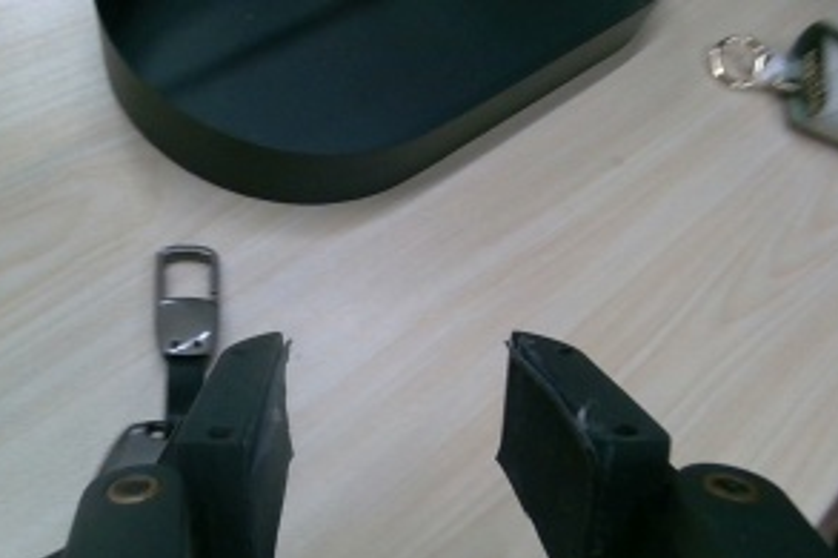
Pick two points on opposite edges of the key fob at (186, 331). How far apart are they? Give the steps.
Real size ≈ 2.0 cm
Opposite edges: (155, 331), (218, 331)
Size in the image = 218 - 155 = 63 px
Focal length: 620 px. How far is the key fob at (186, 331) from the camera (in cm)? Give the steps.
Distance from the camera = focal length · real size / size in the image = 620 · 2.0 / 63 = 19.7 cm
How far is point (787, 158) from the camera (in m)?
0.296
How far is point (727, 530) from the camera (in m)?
0.062
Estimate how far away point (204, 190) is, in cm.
22.8
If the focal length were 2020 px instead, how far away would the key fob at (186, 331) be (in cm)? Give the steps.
Distance from the camera = focal length · real size / size in the image = 2020 · 2.0 / 63 = 64.1 cm
